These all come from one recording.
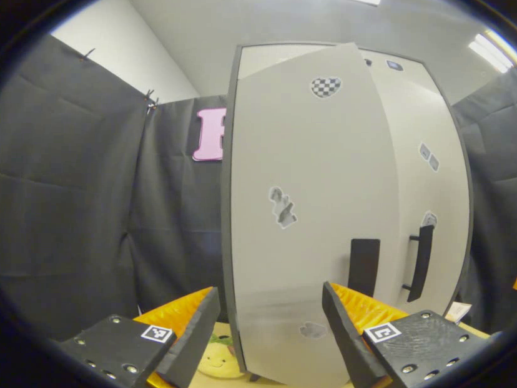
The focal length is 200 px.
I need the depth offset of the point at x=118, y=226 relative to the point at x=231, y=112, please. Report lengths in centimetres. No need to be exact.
In this image, the point at x=118, y=226 is behind the point at x=231, y=112 by roughly 43 centimeters.
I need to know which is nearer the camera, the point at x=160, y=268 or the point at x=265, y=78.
Of the point at x=160, y=268 and the point at x=265, y=78, the shallower in depth is the point at x=265, y=78.
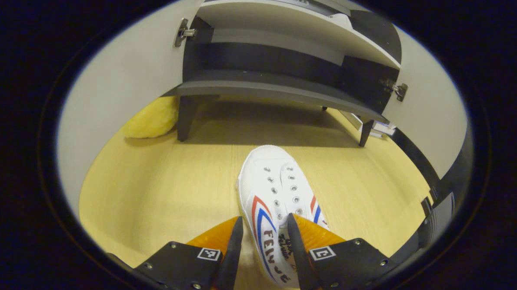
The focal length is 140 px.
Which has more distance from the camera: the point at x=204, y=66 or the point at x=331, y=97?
Of the pair the point at x=331, y=97 and the point at x=204, y=66, the one farther out is the point at x=204, y=66.
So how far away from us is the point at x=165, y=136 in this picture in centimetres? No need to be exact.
The point at x=165, y=136 has a depth from the camera of 30 centimeters.
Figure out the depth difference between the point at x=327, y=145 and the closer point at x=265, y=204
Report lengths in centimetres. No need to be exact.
Relative to the point at x=265, y=204, the point at x=327, y=145 is further back by 20 centimeters.
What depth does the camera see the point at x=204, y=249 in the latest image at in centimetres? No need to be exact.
Relative to the camera, the point at x=204, y=249 in the latest image sits at a depth of 6 centimeters.
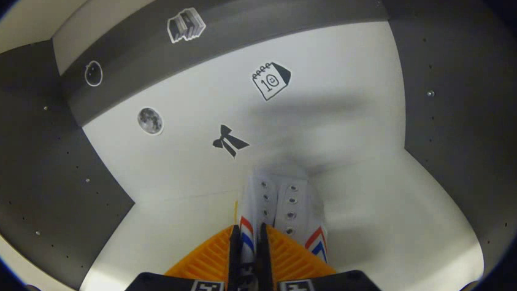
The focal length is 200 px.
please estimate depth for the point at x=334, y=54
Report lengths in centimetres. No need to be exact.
The estimated depth of the point at x=334, y=54 from the camera is 18 centimeters.
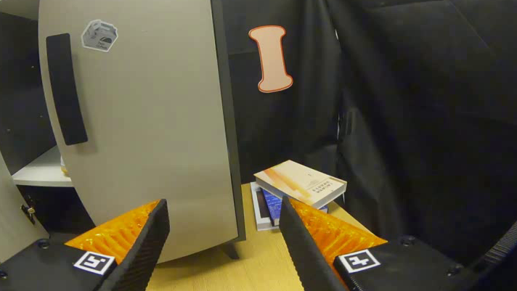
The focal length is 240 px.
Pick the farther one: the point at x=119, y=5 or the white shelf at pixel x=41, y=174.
Comparing the point at x=119, y=5 with the white shelf at pixel x=41, y=174, the object at greater depth is the white shelf at pixel x=41, y=174.
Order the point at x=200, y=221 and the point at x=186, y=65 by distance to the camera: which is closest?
Looking at the point at x=200, y=221 and the point at x=186, y=65, what sits nearer the lens is the point at x=186, y=65.
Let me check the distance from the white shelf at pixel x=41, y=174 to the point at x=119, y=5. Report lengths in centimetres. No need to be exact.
A string stretched from the white shelf at pixel x=41, y=174 to the point at x=119, y=5 would measure 42 centimeters.
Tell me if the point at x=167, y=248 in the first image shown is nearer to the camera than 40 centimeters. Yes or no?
No
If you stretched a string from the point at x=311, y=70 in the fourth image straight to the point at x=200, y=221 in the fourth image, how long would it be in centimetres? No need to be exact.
The straight-line distance between the point at x=311, y=70 in the fourth image and the point at x=200, y=221 in the fourth image is 85 centimeters.
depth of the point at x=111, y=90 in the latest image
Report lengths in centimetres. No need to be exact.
The distance from the camera to the point at x=111, y=90 in the latest image is 25 centimeters.
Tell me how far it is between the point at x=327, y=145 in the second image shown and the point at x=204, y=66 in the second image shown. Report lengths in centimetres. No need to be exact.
The point at x=327, y=145 in the second image shown and the point at x=204, y=66 in the second image shown are 47 centimeters apart.
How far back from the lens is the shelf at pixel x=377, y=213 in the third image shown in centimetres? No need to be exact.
The camera sees the shelf at pixel x=377, y=213 in the third image shown at a depth of 17 centimeters.
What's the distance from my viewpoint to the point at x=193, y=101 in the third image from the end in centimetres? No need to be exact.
The image puts the point at x=193, y=101 in the third image from the end at a depth of 24 centimeters.
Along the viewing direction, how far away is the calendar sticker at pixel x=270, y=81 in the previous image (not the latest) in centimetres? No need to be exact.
The z-distance from the camera to the calendar sticker at pixel x=270, y=81 in the previous image (not the latest) is 20 centimeters.
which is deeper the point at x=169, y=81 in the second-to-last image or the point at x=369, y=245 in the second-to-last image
Depth comparison of the point at x=169, y=81 in the second-to-last image and the point at x=369, y=245 in the second-to-last image: the farther is the point at x=169, y=81 in the second-to-last image.
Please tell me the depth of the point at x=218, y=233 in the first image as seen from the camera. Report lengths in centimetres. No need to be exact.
The camera's distance to the point at x=218, y=233 in the first image comes out to 85 centimeters.
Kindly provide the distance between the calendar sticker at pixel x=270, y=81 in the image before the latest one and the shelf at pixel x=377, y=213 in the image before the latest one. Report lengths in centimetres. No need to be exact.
The direct distance between the calendar sticker at pixel x=270, y=81 in the image before the latest one and the shelf at pixel x=377, y=213 in the image before the latest one works out to 20 centimeters.
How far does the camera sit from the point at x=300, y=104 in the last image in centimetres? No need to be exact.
The camera sees the point at x=300, y=104 in the last image at a depth of 103 centimeters.
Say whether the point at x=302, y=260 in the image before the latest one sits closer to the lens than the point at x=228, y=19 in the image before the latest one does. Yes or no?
Yes
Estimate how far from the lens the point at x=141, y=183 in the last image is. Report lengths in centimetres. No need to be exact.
From the look of it, the point at x=141, y=183 in the last image is 32 centimeters from the camera.
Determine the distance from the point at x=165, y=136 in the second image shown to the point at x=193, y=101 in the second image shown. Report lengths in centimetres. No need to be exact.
Between the point at x=165, y=136 in the second image shown and the point at x=193, y=101 in the second image shown, the distance is 15 centimeters.
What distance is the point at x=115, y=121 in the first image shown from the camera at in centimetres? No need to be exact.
The point at x=115, y=121 in the first image shown is at a depth of 76 centimeters.
